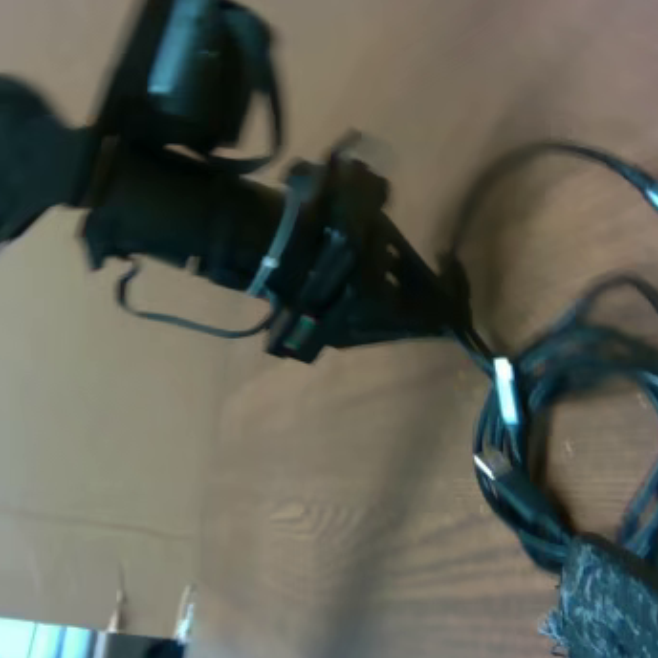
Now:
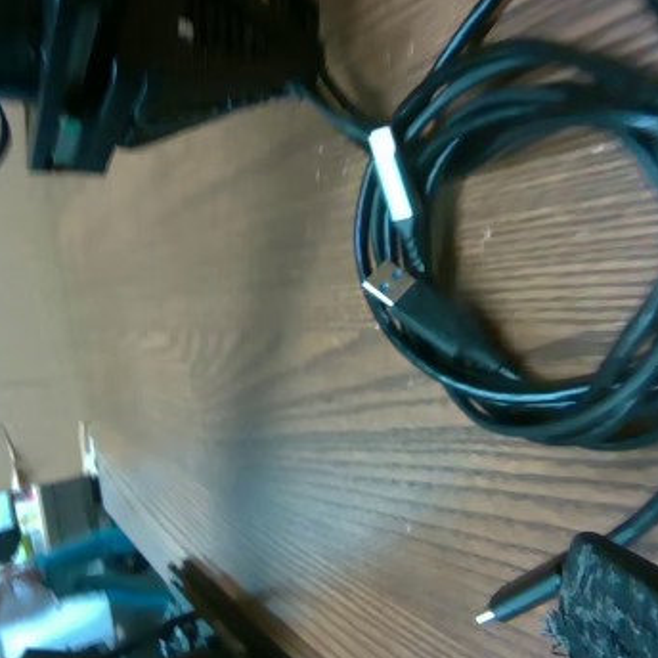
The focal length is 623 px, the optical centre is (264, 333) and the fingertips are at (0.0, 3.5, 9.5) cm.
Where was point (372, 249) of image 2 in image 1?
[485, 437]
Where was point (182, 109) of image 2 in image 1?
[379, 328]
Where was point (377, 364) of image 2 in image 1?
[478, 540]
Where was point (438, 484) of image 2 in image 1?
[511, 646]
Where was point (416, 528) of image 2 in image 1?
out of view
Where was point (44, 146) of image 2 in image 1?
[282, 335]
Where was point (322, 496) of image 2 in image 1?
out of view
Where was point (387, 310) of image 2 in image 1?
[489, 482]
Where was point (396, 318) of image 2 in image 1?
[495, 488]
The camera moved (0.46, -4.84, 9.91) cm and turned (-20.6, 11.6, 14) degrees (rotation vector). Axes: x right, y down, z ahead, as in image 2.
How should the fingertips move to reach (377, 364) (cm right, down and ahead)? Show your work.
Match in image 1: (478, 540)
Lens distortion: small
With the camera's turn undone = (478, 540) rotated by (20.6, -11.6, -14) degrees = (352, 268)
Shift in y = 268 - 364 = -96 px
Pixels from centre = 268 - 333 = -65 px
Depth = (focal length * move down - pixels from centre * move ahead) / shift = (623 * (-4.84) - (-65) * 9.91) / (-96) = (-3015.32 - (-644.15)) / (-96) = -2371.17 / (-96) = 24.7 cm
Right of the camera = (x - centre x) * depth / focal length = (377 - 264) * 24.7 / 623 = 4.5 cm
Down from the camera = (y - centre y) * depth / focal length = (364 - 333) * 24.7 / 623 = 1.2 cm
Offset = (right, down, depth) - fingertips = (4.5, 1.2, 24.7) - (0.0, 3.5, 9.5) = (4.5, -2.3, 15.2) cm
Between the fingers? no
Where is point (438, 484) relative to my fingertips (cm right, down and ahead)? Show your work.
Match in image 1: (511, 646)
Lens distortion: small
With the camera's turn undone = (511, 646) rotated by (20.6, -11.6, -14) degrees = (392, 347)
Shift in y = 347 - 484 = -137 px
Pixels from centre = 347 - 333 = 14 px
Depth = (focal length * move down - pixels from centre * move ahead) / shift = (623 * (-4.84) - 14 * 9.91) / (-137) = (-3015.32 - 138.74) / (-137) = -3154.06 / (-137) = 23.0 cm
Right of the camera = (x - centre x) * depth / focal length = (438 - 264) * 23.0 / 623 = 6.4 cm
Down from the camera = (y - centre y) * depth / focal length = (484 - 333) * 23.0 / 623 = 5.6 cm
Offset = (right, down, depth) - fingertips = (6.4, 5.6, 23.0) - (0.0, 3.5, 9.5) = (6.4, 2.1, 13.5) cm
Between the fingers? no
